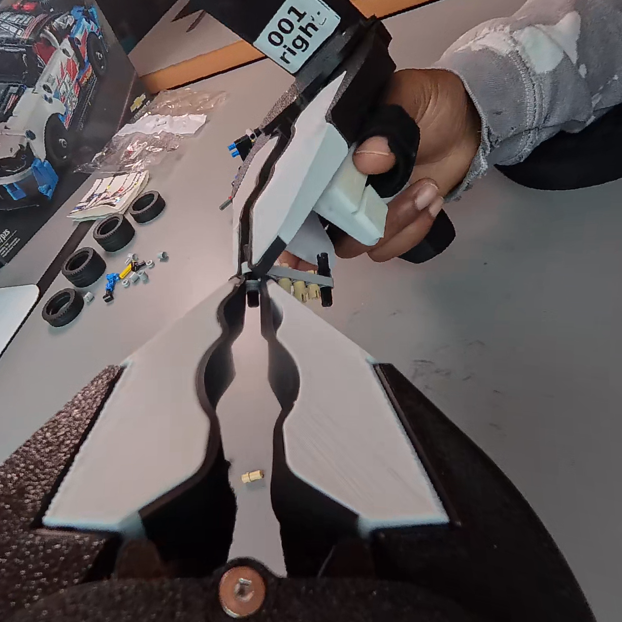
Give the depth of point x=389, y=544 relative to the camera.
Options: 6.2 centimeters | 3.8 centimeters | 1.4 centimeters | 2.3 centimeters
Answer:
6.2 centimeters
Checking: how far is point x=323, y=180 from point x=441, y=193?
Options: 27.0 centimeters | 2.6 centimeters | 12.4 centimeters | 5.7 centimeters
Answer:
12.4 centimeters
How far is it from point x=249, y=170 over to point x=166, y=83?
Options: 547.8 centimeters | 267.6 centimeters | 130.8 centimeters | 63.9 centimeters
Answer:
63.9 centimeters
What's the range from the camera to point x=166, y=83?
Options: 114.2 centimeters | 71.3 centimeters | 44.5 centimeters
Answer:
71.3 centimeters
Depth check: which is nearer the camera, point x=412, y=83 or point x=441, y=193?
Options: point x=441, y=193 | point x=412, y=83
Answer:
point x=412, y=83
